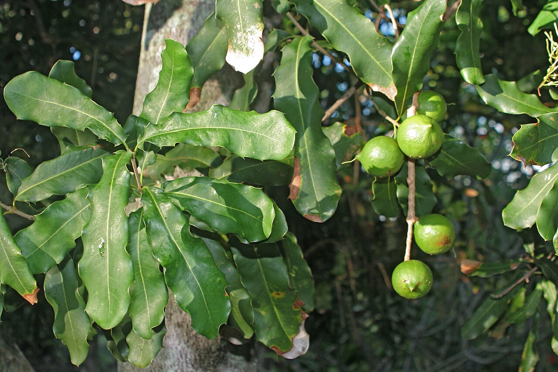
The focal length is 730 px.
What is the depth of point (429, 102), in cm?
55.3
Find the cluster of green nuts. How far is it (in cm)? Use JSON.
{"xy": [389, 162], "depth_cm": 53.1}
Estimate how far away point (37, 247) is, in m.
0.491
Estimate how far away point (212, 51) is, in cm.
56.4
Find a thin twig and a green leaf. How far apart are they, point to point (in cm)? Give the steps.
Thin twig: pixel (410, 208), depth ~ 54.2 cm
Green leaf: pixel (308, 137), depth ~ 54.4 cm
Gap across the image ~ 9.2 cm
Depth gap = 54.4 - 54.2 = 0.2 cm
Distance = sqrt(gap across the image**2 + depth gap**2) = sqrt(9.2**2 + 0.2**2) = 9.2 cm
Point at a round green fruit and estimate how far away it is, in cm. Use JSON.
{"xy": [381, 156], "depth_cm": 53.0}
